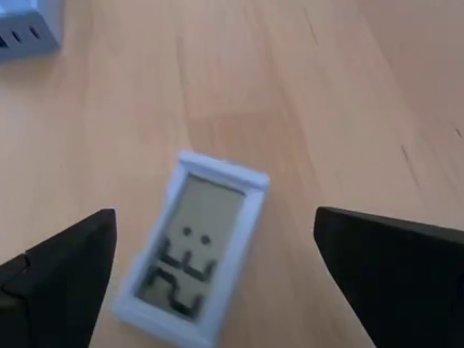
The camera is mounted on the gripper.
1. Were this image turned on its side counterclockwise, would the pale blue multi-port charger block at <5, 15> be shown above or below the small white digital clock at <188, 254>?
below
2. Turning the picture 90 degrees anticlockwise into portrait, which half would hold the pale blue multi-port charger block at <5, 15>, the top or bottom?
bottom
